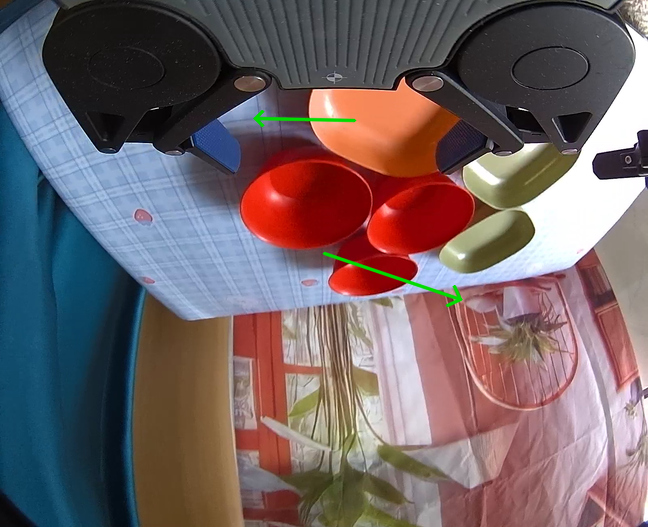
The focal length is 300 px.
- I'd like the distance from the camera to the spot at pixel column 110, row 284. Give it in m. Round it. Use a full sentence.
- The camera's distance to the spot at pixel column 110, row 284 comes out to 0.39 m.
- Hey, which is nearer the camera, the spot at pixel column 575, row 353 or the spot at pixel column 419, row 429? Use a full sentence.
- Of the two, the spot at pixel column 575, row 353 and the spot at pixel column 419, row 429, the one nearest the camera is the spot at pixel column 419, row 429.
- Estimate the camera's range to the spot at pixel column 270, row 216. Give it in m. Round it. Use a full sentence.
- The spot at pixel column 270, row 216 has a depth from the camera of 0.31 m.
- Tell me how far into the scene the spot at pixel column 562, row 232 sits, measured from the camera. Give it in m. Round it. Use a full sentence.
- From the viewpoint of this photo, the spot at pixel column 562, row 232 is 0.47 m away.
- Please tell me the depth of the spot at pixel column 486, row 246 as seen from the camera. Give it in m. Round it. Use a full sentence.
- The spot at pixel column 486, row 246 has a depth from the camera of 0.47 m.
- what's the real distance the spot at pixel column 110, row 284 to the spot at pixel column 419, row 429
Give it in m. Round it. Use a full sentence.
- In the real scene, the spot at pixel column 110, row 284 and the spot at pixel column 419, row 429 are separated by 0.65 m, point to point.
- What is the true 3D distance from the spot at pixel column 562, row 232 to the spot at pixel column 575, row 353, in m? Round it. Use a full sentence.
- The estimated distance from the spot at pixel column 575, row 353 to the spot at pixel column 562, row 232 is 0.46 m.
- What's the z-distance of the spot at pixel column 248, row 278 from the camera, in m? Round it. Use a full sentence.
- The camera sees the spot at pixel column 248, row 278 at a depth of 0.46 m.
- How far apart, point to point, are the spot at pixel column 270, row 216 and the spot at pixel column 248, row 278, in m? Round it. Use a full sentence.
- The spot at pixel column 248, row 278 lies at a distance from the spot at pixel column 270, row 216 of about 0.19 m.
